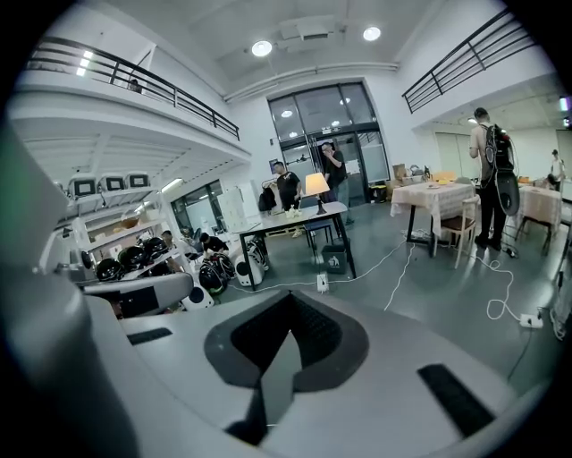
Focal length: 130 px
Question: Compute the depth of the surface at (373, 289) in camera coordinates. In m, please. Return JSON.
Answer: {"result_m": 1.06}

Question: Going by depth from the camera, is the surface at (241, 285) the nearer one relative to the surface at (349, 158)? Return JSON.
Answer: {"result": true}

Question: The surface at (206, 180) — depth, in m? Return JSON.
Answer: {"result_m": 4.57}

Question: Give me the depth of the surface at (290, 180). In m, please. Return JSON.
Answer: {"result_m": 2.61}

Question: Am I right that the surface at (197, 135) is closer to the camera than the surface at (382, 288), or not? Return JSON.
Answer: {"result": false}

